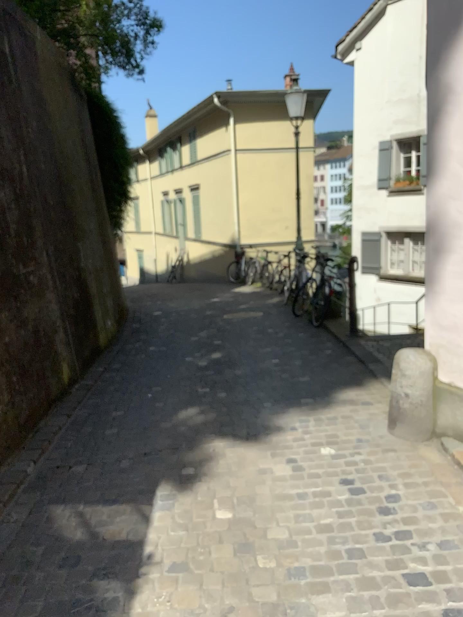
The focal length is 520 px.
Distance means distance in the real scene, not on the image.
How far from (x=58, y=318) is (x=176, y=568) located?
10.4 feet

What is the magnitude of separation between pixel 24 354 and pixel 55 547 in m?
1.75

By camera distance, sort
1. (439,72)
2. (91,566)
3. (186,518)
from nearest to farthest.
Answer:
(91,566)
(186,518)
(439,72)

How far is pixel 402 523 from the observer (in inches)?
94.8

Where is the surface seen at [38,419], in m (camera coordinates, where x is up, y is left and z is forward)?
(-0.88, 1.51, 4.05)

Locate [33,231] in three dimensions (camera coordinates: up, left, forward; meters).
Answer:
(0.67, 1.77, 4.64)

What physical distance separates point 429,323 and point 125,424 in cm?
231

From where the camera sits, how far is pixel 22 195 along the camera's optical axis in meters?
4.40

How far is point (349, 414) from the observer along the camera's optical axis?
12.4 ft

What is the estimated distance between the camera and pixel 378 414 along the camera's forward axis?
3746 millimetres

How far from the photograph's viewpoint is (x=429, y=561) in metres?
2.14

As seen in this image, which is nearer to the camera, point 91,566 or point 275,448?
point 91,566

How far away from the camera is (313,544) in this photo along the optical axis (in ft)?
7.54

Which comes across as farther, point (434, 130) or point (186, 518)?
point (434, 130)

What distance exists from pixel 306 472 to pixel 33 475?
5.46ft

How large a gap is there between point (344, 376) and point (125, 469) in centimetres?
232

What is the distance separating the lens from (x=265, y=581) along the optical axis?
2.10 m

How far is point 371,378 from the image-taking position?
4.64 meters

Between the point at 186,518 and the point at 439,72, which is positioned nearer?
the point at 186,518

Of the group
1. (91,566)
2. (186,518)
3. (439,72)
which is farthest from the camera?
(439,72)

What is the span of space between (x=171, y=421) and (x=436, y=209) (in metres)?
2.37

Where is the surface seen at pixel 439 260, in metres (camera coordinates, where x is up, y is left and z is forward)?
(0.27, -1.22, 3.08)

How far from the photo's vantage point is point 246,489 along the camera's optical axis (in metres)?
2.82
